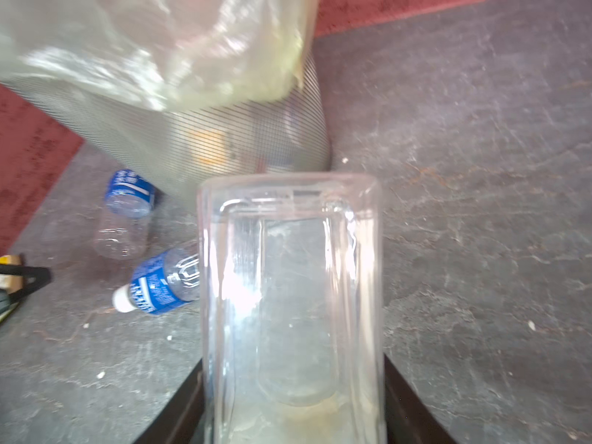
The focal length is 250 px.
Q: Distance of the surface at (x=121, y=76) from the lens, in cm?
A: Estimated at 11.1 centimetres.
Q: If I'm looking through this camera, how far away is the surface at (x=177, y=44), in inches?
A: Depth: 4.4 inches.
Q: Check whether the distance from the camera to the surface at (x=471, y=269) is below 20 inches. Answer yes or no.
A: Yes
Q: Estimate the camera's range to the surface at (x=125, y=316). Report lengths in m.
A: It's roughly 0.337 metres from the lens.
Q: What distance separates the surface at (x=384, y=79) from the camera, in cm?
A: About 37.0 centimetres from the camera.
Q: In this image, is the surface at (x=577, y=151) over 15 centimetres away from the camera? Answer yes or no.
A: Yes
